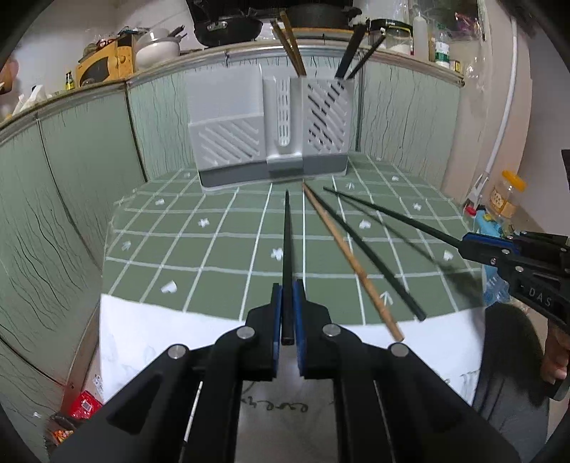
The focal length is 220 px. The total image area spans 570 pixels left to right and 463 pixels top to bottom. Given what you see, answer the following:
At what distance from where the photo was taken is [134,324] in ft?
0.47

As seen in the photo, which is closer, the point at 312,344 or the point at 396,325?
the point at 312,344

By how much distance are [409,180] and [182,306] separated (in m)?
0.40

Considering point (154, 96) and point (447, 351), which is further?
point (154, 96)

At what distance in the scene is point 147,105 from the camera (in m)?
0.61

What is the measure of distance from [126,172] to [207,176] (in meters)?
0.69

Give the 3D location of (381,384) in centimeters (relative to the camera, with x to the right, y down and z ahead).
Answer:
(3.4, 5.3, 6.0)

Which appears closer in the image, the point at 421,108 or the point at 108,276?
the point at 108,276

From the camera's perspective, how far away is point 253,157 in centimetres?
29.4

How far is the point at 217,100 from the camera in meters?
0.24

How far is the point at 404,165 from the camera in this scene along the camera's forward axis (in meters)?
0.73

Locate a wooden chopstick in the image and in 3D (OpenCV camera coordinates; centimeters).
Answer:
(351, 262), at (6.2, 2.4, 19.7)

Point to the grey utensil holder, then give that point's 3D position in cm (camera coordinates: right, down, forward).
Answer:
(271, 132), at (-1.9, -14.5, 28.0)

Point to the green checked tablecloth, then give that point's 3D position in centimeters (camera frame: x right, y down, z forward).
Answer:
[214,256], at (-7.0, 2.0, 20.8)

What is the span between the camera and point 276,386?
0.12 metres

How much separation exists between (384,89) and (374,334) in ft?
2.47

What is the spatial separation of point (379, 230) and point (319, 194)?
0.336 feet

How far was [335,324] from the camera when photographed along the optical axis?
0.08 metres

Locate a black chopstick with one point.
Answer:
[287, 249]

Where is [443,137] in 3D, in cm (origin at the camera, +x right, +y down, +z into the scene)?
(62.8, -39.4, 63.2)

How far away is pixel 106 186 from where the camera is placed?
1.912ft
